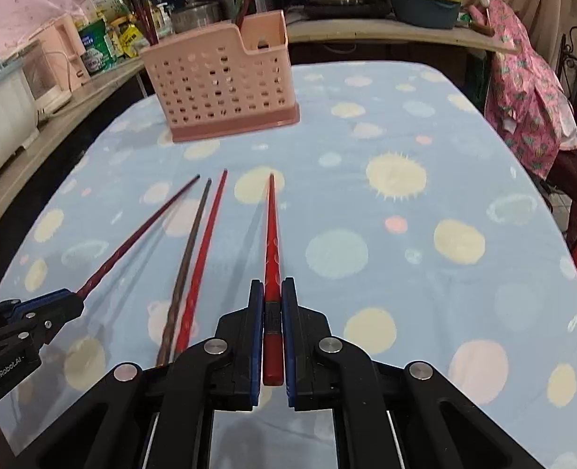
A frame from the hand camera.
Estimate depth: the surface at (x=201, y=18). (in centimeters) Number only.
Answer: 76.7
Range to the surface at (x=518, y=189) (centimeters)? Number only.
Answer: 23.6
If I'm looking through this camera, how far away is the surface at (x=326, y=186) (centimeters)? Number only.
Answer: 27.8
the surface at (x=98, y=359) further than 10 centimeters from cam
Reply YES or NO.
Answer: YES
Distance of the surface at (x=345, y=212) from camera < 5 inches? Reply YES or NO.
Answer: NO
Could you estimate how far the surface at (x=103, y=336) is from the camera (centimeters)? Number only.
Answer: 20.4
